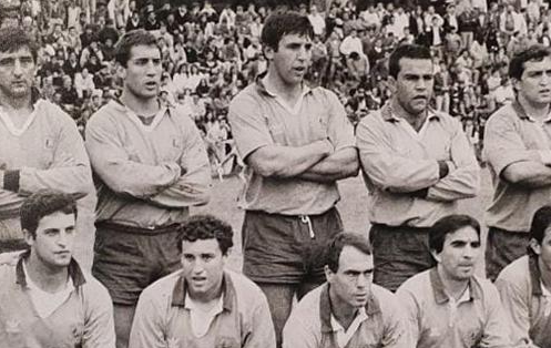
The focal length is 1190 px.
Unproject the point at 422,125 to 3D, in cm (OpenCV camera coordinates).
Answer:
(59, -19, 473)

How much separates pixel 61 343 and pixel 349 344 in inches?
41.2

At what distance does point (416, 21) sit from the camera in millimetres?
4910

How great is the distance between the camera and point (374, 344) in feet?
14.4

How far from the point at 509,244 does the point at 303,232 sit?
0.88 meters

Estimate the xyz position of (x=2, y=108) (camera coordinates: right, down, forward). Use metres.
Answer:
(-1.02, -0.25, 4.51)

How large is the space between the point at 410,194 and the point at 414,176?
93 mm

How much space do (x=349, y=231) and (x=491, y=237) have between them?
67 cm

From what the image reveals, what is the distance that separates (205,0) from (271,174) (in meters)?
0.77

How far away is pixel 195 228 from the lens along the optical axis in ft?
14.1

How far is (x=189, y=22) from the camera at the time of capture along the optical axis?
4780 millimetres

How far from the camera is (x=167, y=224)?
4.57m

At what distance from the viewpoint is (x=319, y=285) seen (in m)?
4.59

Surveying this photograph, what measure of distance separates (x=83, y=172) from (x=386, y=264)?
123cm

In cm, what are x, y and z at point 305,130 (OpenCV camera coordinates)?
(12, -17, 466)

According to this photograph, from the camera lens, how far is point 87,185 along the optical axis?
14.8 ft

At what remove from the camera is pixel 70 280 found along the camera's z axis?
14.3 feet

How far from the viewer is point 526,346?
15.0ft
